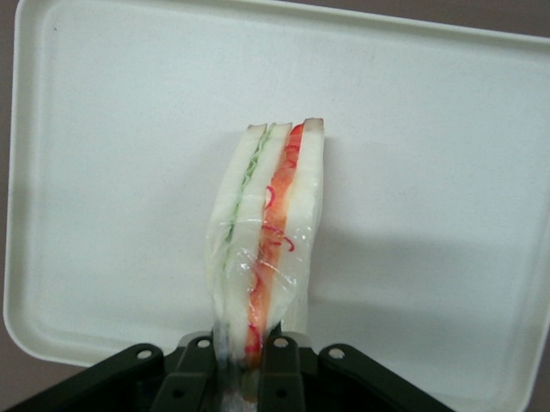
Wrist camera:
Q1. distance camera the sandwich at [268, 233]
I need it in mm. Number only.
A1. 137

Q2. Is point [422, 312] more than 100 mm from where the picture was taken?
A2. Yes.

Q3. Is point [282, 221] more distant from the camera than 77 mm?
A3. Yes.

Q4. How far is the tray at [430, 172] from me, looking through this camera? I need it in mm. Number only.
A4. 224

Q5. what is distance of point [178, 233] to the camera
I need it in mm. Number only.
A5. 238

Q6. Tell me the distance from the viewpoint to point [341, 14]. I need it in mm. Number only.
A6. 212

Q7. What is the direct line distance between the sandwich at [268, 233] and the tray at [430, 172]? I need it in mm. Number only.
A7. 141

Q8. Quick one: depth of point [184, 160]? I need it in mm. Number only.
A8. 231

